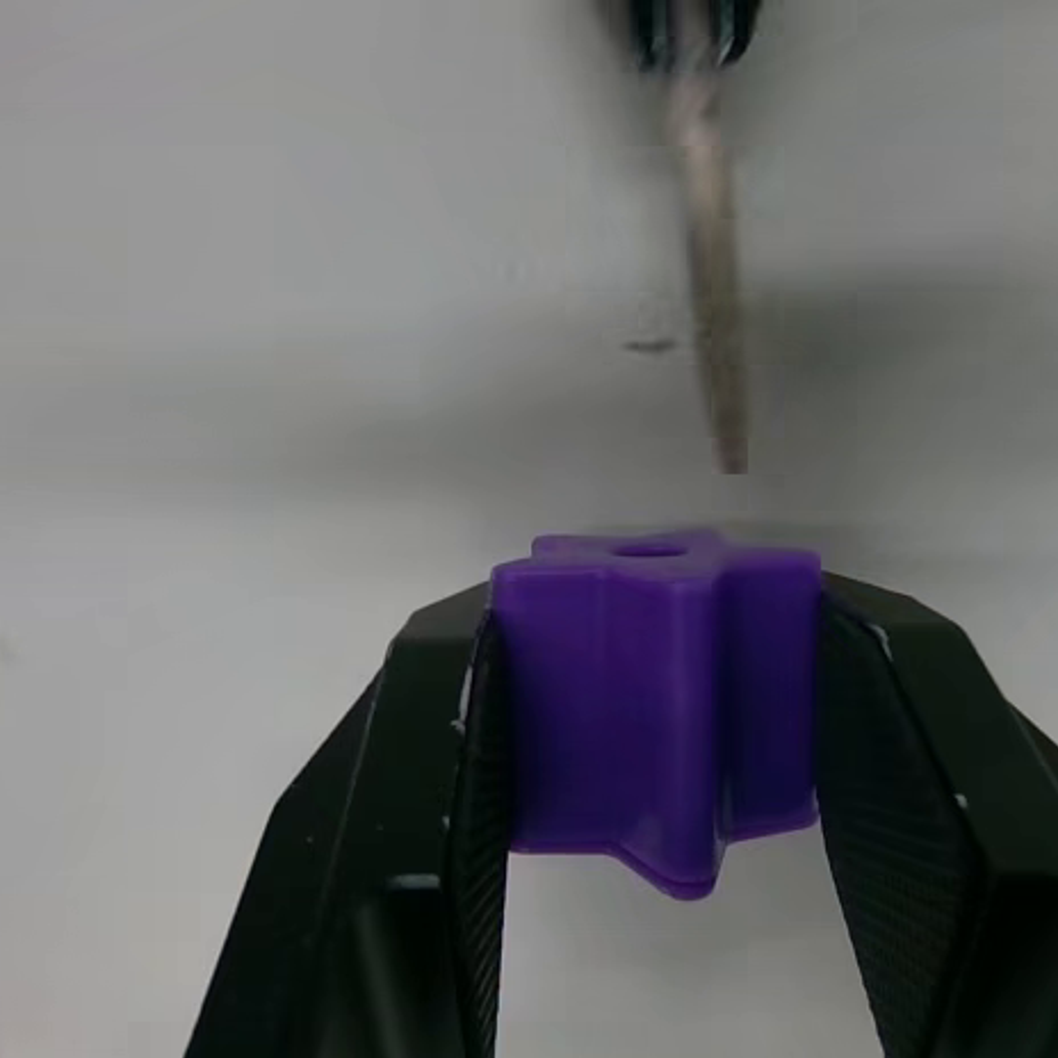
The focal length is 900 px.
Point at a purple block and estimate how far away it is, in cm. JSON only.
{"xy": [660, 650], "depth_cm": 7.8}
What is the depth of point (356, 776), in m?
0.065
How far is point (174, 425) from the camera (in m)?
0.117
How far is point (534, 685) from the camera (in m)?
0.083
